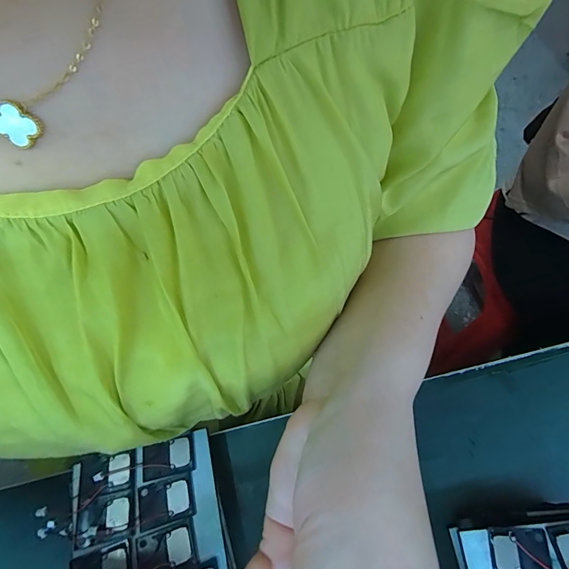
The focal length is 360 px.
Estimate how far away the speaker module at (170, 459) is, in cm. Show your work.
Opposite edges: (142, 466), (192, 451)
Physical size ≈ 3.3 cm
Apparent size = √((192 − 142)² + (466 − 451)²) = 52 px
Distance = focal length × physical size ÷ apparent size = 360 × 3.3 ÷ 52 = 22.8 cm
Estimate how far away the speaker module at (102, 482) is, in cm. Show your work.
Opposite edges: (73, 491), (132, 459)
Physical size ≈ 4.1 cm
Apparent size = √((132 − 73)² + (491 − 459)²) = 67 px
Distance = focal length × physical size ÷ apparent size = 360 × 4.1 ÷ 67 = 22.0 cm
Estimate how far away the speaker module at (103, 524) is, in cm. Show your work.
Opposite edges: (73, 532), (132, 512)
Physical size ≈ 3.7 cm
Apparent size = √((132 − 73)² + (532 − 512)²) = 62 px
Distance = focal length × physical size ÷ apparent size = 360 × 3.7 ÷ 62 = 21.5 cm
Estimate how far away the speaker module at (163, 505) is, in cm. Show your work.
Opposite edges: (138, 504), (194, 504)
Physical size ≈ 3.4 cm
Apparent size = 194 − 138 = 56 px
Distance = focal length × physical size ÷ apparent size = 360 × 3.4 ÷ 56 = 21.9 cm
